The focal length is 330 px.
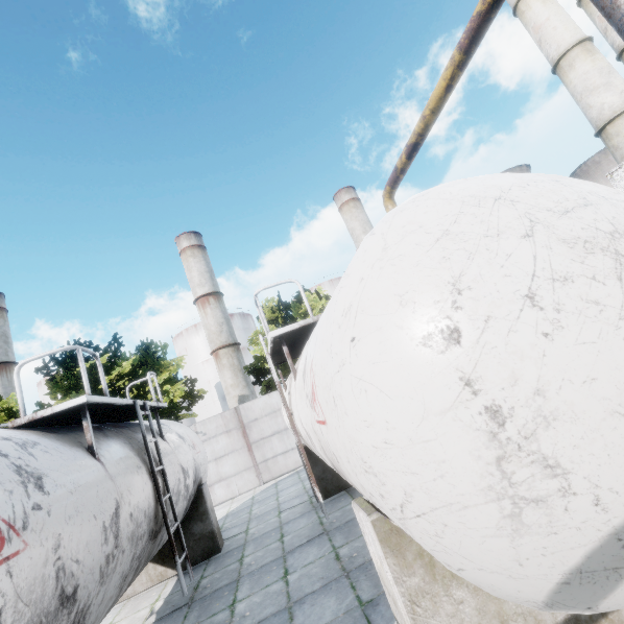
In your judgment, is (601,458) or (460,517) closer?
(601,458)

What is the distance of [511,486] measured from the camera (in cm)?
164

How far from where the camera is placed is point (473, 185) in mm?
2378

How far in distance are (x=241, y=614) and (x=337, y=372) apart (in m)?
5.95

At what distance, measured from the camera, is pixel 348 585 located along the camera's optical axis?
17.2ft

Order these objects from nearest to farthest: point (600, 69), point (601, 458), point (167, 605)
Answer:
point (601, 458) < point (167, 605) < point (600, 69)

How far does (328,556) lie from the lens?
21.0 ft

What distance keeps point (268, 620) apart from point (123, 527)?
2.69 metres

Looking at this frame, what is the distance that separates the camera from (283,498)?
1179 cm

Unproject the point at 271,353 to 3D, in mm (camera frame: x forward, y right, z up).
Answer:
(6908, -819, -841)

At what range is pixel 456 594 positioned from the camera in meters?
2.81

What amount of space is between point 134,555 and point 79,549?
5.79 feet

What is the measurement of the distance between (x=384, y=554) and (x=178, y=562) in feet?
15.1

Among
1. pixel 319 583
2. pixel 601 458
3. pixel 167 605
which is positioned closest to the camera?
pixel 601 458

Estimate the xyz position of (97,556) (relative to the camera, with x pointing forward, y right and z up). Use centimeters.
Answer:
(389, -245, -280)

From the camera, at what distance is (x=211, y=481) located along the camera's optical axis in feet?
50.3

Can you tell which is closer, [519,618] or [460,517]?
[460,517]

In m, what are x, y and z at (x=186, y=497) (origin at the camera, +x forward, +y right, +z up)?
(8.05, -2.99, -4.40)

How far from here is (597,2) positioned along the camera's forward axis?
141 centimetres

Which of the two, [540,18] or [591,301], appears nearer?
[591,301]

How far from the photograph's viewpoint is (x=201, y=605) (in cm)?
655

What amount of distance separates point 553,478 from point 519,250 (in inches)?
45.0

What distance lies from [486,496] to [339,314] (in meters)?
1.33
